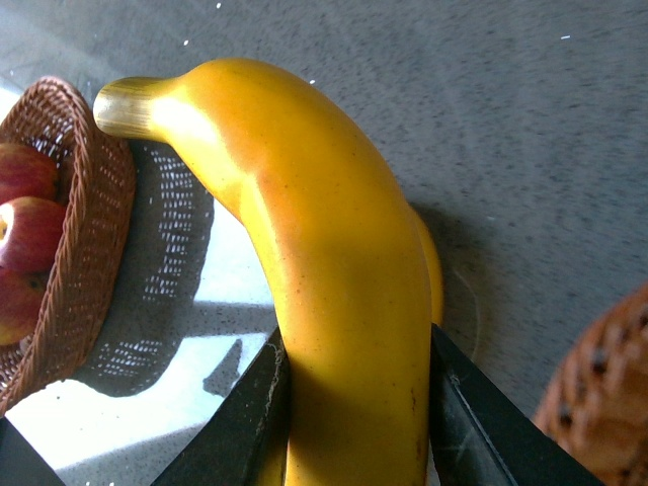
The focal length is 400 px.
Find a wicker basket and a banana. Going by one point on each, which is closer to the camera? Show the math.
Wicker basket: at (51, 118), depth ≈ 43.3 cm
Banana: at (347, 253), depth ≈ 7.5 cm
Comparison: 7.5 < 43.3
Closer to the camera: banana
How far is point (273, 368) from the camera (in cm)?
8.0
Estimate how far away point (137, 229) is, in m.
0.399
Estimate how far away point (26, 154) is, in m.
0.411
